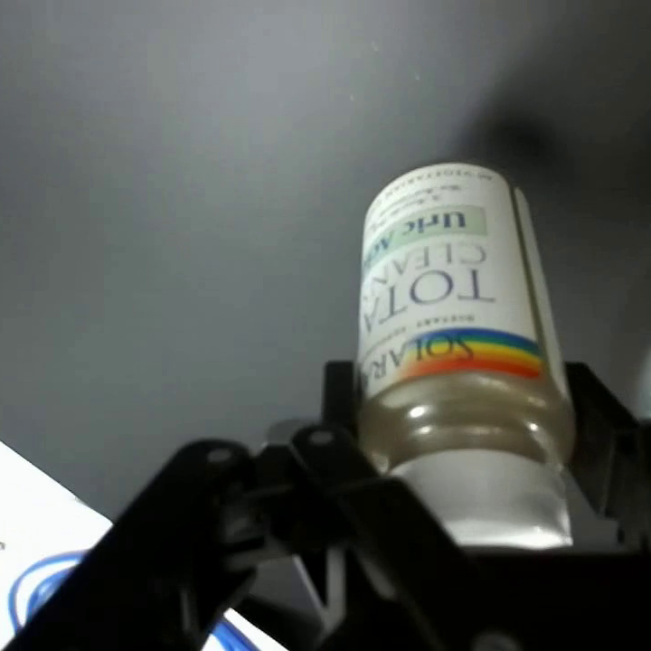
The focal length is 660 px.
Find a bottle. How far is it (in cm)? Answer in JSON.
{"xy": [466, 412], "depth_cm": 13.6}
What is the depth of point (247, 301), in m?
0.33
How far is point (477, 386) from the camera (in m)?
0.14
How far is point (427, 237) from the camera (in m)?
0.17
